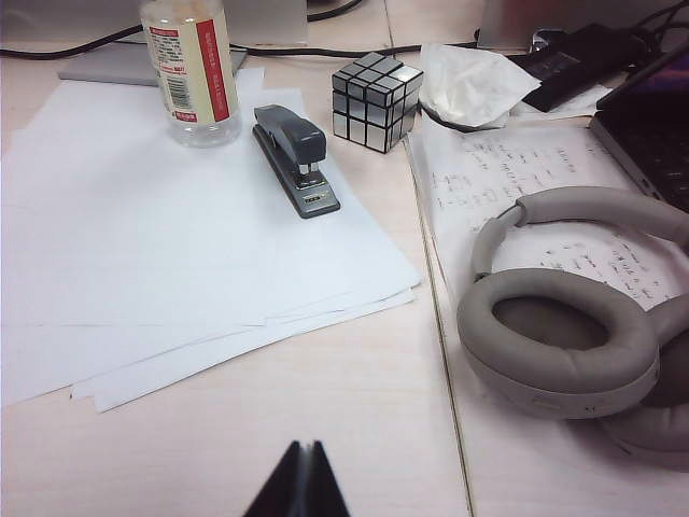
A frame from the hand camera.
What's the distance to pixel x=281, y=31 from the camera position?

Looks like 58.6 cm.

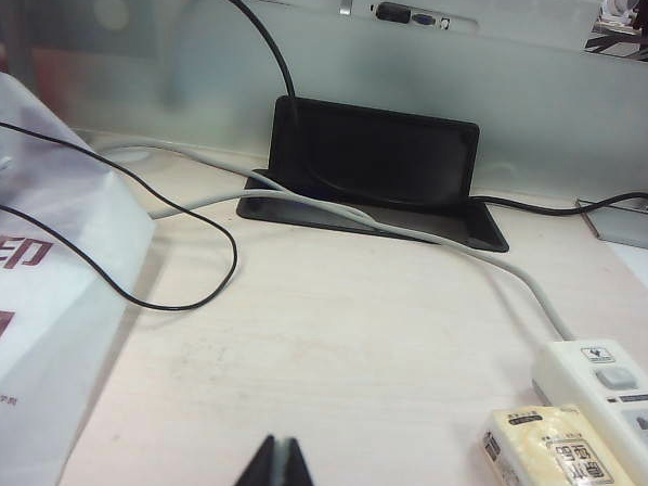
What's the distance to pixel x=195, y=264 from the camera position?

Looks like 38.6 cm.

